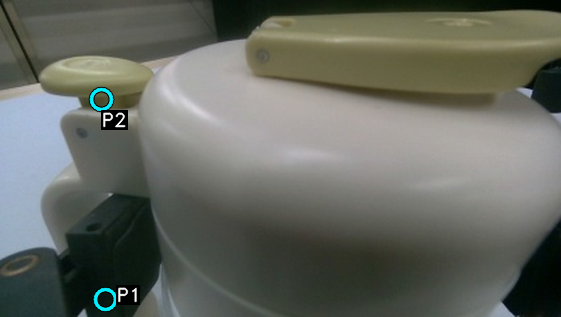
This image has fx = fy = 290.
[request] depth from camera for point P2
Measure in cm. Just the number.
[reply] 6.4
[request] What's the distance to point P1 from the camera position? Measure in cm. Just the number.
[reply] 6.3
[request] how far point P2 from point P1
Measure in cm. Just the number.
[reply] 4.5
